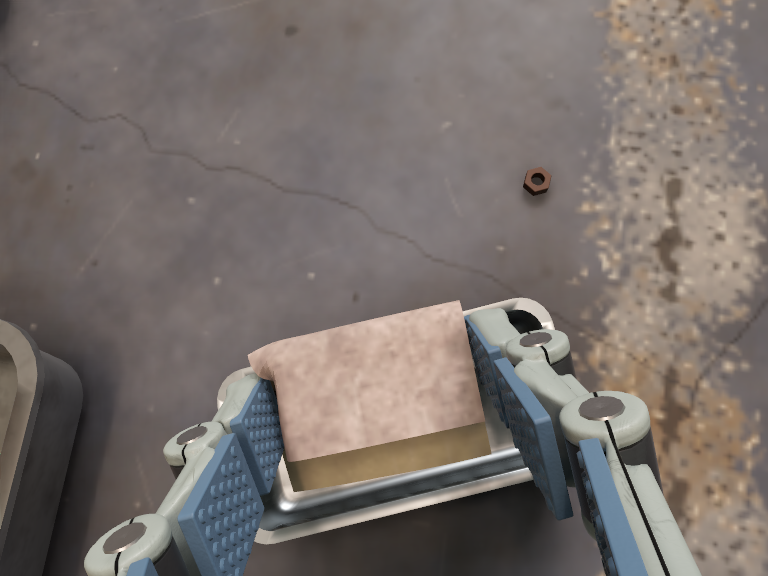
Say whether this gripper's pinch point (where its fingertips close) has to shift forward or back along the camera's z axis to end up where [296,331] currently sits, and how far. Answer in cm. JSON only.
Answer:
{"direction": "forward", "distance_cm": 9.2}

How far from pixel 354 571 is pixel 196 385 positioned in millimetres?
107

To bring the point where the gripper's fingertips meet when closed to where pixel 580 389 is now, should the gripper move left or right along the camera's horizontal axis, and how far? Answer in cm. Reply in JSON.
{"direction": "right", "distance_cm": 4.8}

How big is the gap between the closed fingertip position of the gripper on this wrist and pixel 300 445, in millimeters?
26

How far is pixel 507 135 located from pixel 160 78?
18.1 cm

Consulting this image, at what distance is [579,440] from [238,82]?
25.4 centimetres

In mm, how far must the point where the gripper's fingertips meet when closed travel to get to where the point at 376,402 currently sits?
4

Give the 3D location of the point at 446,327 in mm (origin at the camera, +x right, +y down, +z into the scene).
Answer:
(19, 12, 173)

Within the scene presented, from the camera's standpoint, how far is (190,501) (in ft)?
0.389

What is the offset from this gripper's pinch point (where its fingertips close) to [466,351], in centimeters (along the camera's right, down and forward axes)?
(2.8, -1.5, 0.7)

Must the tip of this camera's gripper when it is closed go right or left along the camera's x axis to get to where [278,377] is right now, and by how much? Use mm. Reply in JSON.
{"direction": "left", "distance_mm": 30}

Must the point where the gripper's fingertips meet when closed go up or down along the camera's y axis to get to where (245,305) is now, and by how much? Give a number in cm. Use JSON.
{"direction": "up", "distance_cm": 2.6}

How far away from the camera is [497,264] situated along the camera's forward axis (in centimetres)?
25.7

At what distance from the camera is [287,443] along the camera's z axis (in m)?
0.170

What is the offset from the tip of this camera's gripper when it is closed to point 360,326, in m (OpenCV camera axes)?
(-0.005, -0.022, 0.010)

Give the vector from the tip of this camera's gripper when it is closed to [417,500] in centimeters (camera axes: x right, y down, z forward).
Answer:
(1.5, 4.4, 4.0)

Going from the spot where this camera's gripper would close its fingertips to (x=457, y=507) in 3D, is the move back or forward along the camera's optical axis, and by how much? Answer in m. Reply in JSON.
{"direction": "forward", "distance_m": 0.071}

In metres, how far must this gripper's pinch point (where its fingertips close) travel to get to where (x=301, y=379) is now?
0.024

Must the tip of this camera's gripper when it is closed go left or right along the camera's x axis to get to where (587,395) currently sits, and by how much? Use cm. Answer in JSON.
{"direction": "right", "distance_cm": 4.3}

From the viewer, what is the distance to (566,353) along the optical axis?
0.459 ft
